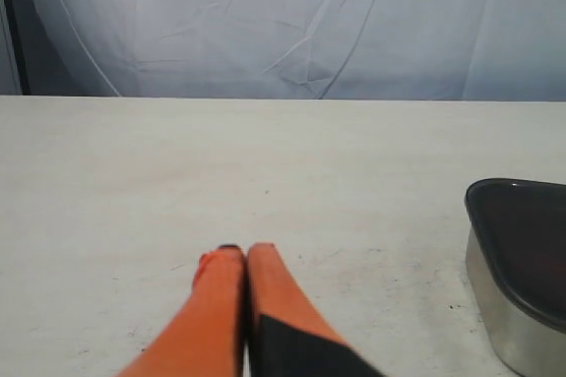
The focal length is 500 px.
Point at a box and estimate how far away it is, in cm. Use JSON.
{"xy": [520, 335], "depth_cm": 31.4}
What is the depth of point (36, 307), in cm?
36.2
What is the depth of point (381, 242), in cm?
44.0
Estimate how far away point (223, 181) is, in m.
0.515
